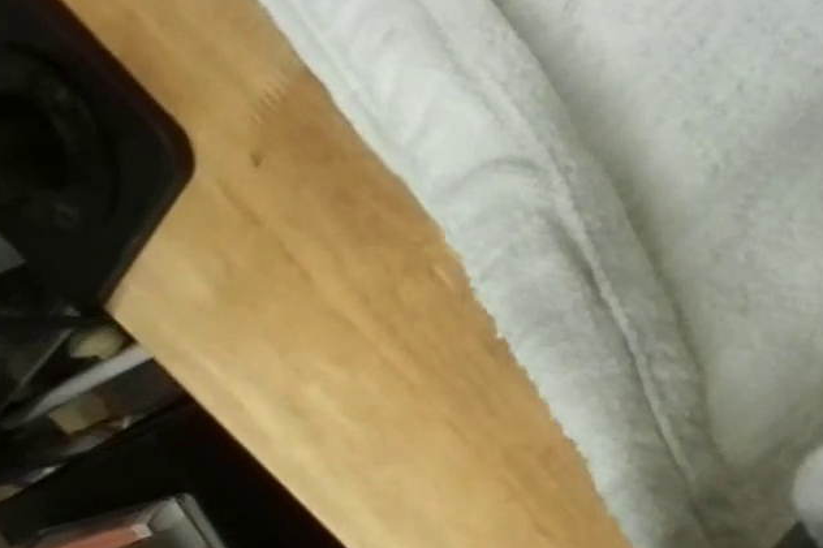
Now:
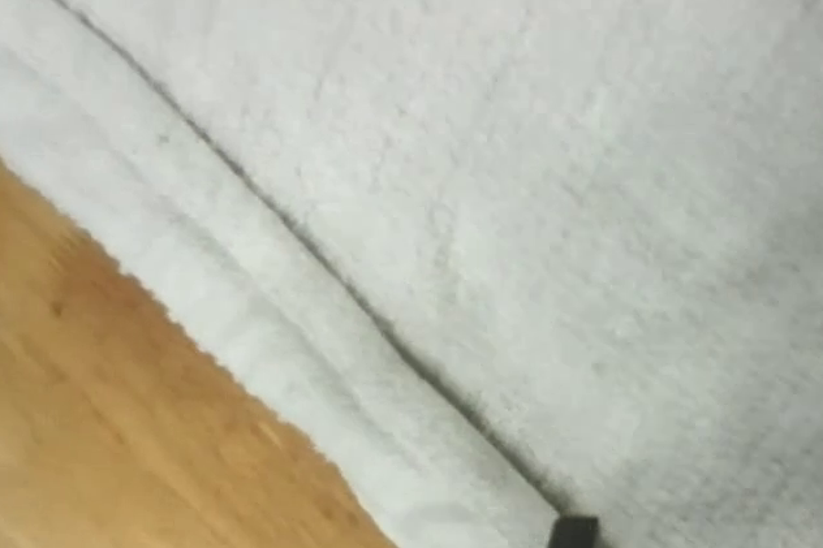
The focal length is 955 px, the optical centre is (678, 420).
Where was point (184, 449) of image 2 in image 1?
[363, 288]
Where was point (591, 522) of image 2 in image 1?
on the gripper
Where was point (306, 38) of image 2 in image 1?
out of view
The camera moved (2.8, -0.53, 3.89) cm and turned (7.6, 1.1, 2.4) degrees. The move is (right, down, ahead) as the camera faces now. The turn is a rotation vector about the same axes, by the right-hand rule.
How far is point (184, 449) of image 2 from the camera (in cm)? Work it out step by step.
In image 1: (363, 288)
Lens distortion: small
Corrected for the turn = (363, 288) rotated by (-7.6, -1.1, -2.4) degrees = (343, 429)
Parallax in x = 343 - 184 = 159 px
Pixels from centre = 343 - 678 = -335 px
Depth = (focal length · move right - pixels from centre · move ahead) / parallax = (955 · 2.8 - (-335) · 3.89) / 159 = (2674 - (-1303.15)) / 159 = 3977.15 / 159 = 25.0 cm
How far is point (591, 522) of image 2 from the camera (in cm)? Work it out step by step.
In image 1: it moves with the camera, so can't triangulate
Estimated depth ≈ 15.3 cm
